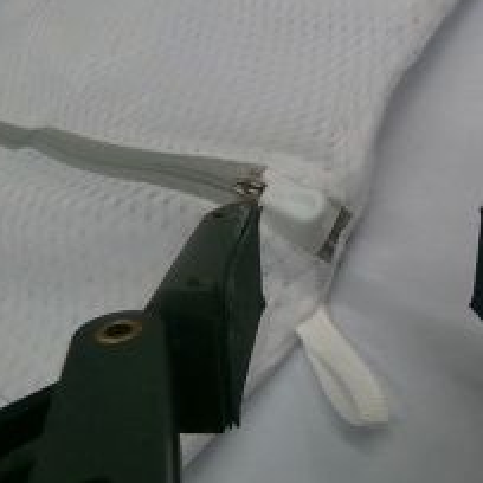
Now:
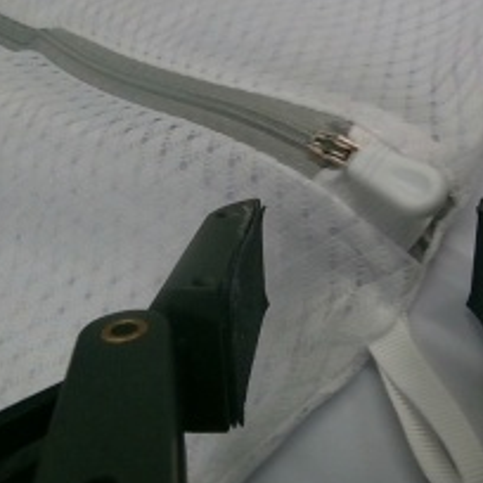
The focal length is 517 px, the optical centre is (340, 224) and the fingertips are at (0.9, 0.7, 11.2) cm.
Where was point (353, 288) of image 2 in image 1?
[281, 288]
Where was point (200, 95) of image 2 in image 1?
[156, 164]
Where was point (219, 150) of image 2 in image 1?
[172, 202]
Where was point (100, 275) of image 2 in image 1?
[96, 311]
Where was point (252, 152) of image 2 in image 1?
[196, 200]
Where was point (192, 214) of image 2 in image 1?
[160, 252]
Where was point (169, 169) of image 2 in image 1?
[138, 222]
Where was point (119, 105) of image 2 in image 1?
[98, 179]
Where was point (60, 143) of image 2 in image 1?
[55, 215]
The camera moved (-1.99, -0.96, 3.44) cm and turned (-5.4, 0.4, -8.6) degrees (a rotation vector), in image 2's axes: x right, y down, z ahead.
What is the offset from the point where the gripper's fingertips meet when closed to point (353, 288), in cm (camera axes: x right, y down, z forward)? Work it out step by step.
Match in image 1: (281, 288)
Lens distortion: small
Corrected for the turn = (281, 288) rotated by (5.4, -0.4, 8.6) degrees = (273, 229)
Shift in x = 273 - 353 = -80 px
Pixels from centre = 273 - 340 = -67 px
Depth = (focal length × move right - pixels from centre × move ahead) / shift = (517 × (-1.99) - (-67) × 3.44) / (-80) = (-1028.83 - (-230.48)) / (-80) = -798.35 / (-80) = 10.0 cm
Right of the camera = (x - centre x) × depth / focal length = (353 - 340) × 10.0 / 517 = 0.3 cm
Down from the camera = (y - centre y) × depth / focal length = (288 - 224) × 10.0 / 517 = 1.2 cm
Offset = (right, down, depth) - fingertips = (0.3, 1.2, 10.0) - (0.9, 0.7, 11.2) = (-0.6, 0.5, -1.2) cm
Between the fingers? yes
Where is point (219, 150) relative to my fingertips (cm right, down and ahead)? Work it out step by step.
Match in image 1: (172, 202)
Lens distortion: small
Corrected for the turn = (172, 202) rotated by (5.4, -0.4, 8.6) degrees = (175, 127)
Shift in x = 175 - 219 = -44 px
Pixels from centre = 175 - 340 = -165 px
Depth = (focal length × move right - pixels from centre × move ahead) / shift = (517 × (-1.99) - (-165) × 3.44) / (-44) = (-1028.83 - (-567.6)) / (-44) = -461.23 / (-44) = 10.5 cm
Right of the camera = (x - centre x) × depth / focal length = (219 - 340) × 10.5 / 517 = -2.5 cm
Down from the camera = (y - centre y) × depth / focal length = (150 - 224) × 10.5 / 517 = -1.5 cm
Offset = (right, down, depth) - fingertips = (-2.5, -1.5, 10.5) - (0.9, 0.7, 11.2) = (-3.4, -2.2, -0.7) cm
Between the fingers? no
